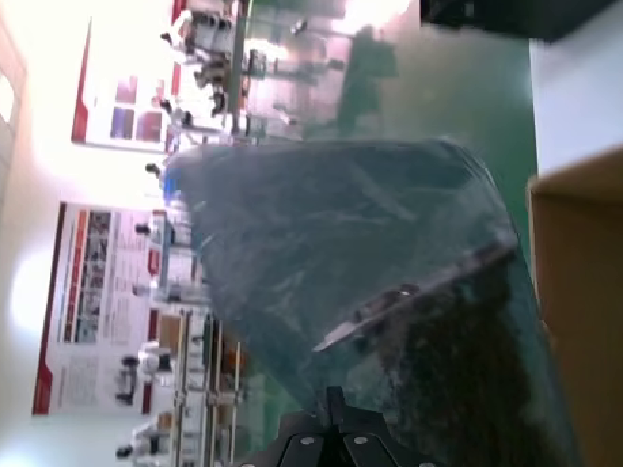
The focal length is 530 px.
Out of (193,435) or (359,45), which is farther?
(193,435)

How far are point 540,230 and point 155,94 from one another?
27.212 feet

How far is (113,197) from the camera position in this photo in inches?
305.48

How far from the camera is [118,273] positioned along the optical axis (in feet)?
25.170

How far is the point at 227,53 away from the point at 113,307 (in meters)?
4.404

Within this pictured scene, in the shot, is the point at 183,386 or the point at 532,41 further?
the point at 183,386

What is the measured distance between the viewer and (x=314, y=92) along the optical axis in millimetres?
4566

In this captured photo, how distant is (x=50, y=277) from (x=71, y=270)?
0.915ft

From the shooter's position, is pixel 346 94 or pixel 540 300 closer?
pixel 540 300

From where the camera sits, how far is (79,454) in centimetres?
723.2

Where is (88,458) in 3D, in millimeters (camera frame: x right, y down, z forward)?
(-3006, 3029, 7253)

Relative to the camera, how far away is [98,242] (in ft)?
25.094

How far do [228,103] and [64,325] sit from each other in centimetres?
440.5

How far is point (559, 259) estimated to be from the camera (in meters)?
0.373

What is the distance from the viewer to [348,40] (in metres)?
3.830

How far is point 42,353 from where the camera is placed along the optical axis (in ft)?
24.002

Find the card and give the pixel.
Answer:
(420, 335)

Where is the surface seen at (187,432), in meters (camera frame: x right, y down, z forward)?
(-1.514, 2.431, 6.602)
